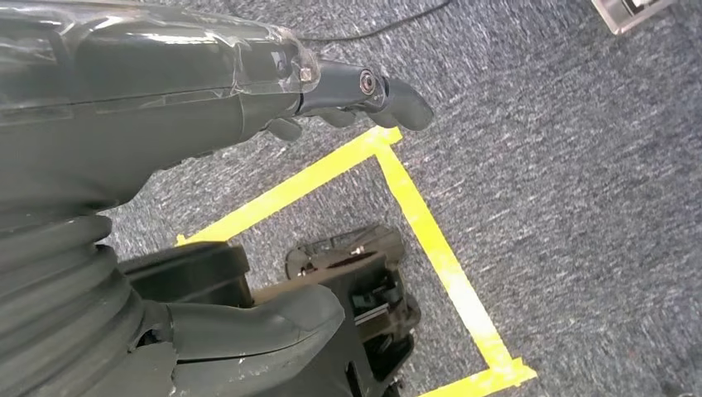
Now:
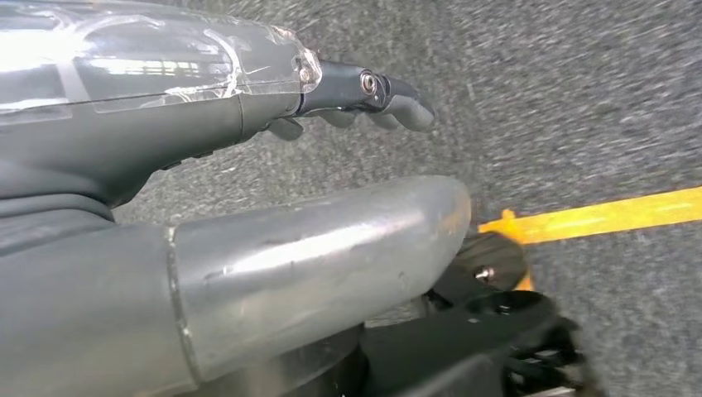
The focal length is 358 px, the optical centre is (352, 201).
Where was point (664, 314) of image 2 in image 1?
[494, 263]
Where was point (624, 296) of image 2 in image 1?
[467, 255]
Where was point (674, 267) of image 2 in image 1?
[494, 226]
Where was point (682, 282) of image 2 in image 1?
[501, 236]
